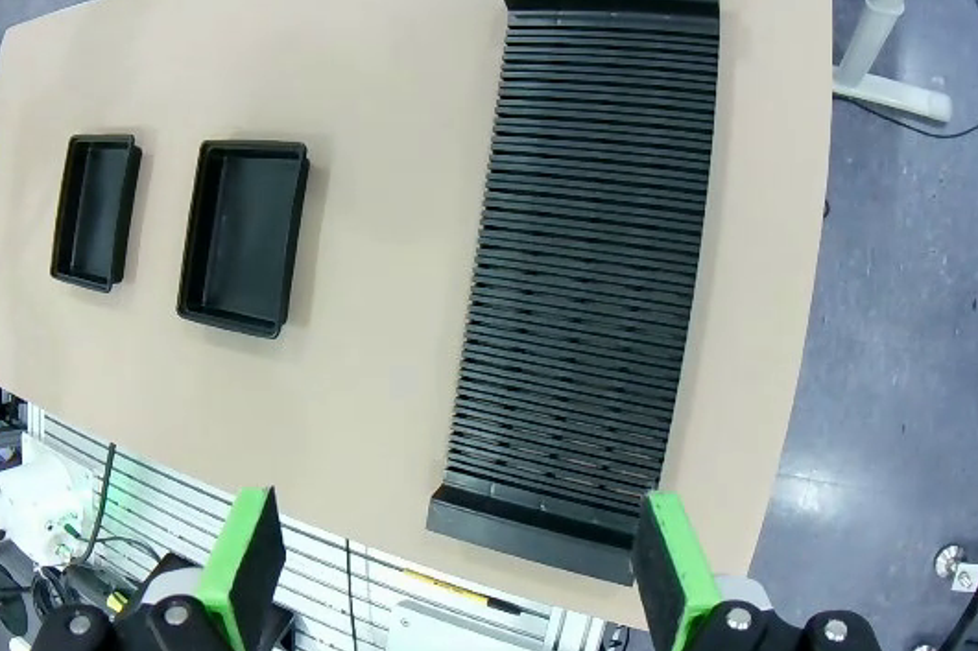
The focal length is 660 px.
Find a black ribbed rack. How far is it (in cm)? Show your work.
Location: (589, 240)
Edge pixels: (478, 250), (694, 280)
Span in the image = sqrt((694 - 478)^2 + (280 - 250)^2) = 218 px
True span ≈ 17.6 cm
Distance = focal length * true span / span in the image = 660 * 17.6 / 218 = 53.3 cm
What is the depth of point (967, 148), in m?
1.067
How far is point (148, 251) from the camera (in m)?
0.725
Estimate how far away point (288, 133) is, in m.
0.642
